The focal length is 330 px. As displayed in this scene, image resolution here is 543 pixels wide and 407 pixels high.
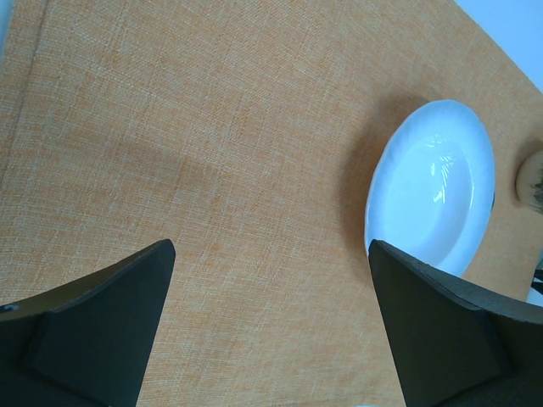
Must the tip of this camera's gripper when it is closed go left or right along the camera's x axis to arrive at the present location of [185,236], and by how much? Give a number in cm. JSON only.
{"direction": "left", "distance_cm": 5.0}

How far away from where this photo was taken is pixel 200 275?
214mm

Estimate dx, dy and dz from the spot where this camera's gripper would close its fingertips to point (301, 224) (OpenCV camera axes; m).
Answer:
(0.027, 0.020, 0.102)

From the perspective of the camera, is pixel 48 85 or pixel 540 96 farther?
pixel 540 96

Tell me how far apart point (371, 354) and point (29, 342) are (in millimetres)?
337

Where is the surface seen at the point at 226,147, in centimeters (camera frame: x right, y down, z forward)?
(-2.7, -1.7, 21.5)

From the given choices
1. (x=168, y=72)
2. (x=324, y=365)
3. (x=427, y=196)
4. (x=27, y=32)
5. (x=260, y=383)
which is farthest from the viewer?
(x=427, y=196)

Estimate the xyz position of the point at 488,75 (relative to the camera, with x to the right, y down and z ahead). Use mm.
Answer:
(235, -101, 352)

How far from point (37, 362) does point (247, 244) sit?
16.9 centimetres

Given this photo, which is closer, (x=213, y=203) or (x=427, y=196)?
(x=213, y=203)

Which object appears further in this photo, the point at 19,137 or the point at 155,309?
the point at 19,137

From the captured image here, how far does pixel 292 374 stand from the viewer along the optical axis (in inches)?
10.57

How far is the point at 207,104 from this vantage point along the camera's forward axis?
0.678 ft

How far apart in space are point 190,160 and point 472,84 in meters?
0.303

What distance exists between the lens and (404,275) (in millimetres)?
107

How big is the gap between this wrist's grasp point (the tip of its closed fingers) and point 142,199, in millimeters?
82

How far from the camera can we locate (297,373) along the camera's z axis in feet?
0.892

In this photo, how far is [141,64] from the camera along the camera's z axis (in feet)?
0.608

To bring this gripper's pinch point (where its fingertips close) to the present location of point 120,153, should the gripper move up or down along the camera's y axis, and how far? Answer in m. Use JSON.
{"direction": "up", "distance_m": 0.028}

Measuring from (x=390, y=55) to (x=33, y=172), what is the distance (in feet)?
0.868

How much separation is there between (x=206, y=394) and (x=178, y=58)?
228 mm

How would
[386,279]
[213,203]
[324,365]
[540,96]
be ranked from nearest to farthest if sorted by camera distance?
1. [386,279]
2. [213,203]
3. [324,365]
4. [540,96]

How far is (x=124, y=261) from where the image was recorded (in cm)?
11.0

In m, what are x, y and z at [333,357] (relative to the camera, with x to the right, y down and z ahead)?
(0.062, 0.171, 0.293)

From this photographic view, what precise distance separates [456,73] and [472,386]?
32.6cm

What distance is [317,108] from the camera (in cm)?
24.8

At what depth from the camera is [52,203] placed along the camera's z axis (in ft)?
0.550
